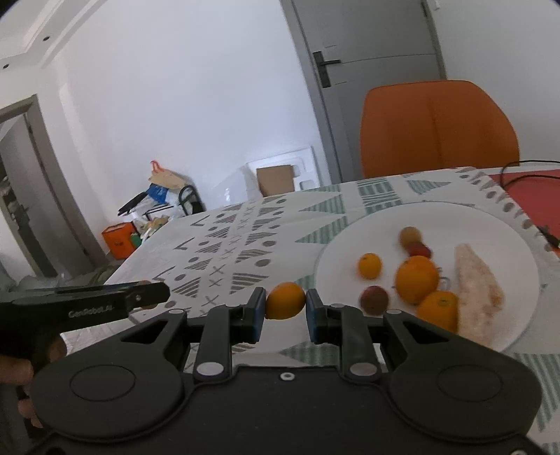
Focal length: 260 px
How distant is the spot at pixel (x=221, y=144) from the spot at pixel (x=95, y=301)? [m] Straight line: 1.8 m.
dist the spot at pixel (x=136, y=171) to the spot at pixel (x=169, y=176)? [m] Around 0.5 m, point to point.
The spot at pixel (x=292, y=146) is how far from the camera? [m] Maybe 1.7 m.
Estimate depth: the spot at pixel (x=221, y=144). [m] It's about 1.7 m away.
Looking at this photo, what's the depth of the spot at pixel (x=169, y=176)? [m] I'd estimate 1.8 m.
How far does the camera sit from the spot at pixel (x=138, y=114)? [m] About 1.7 m.
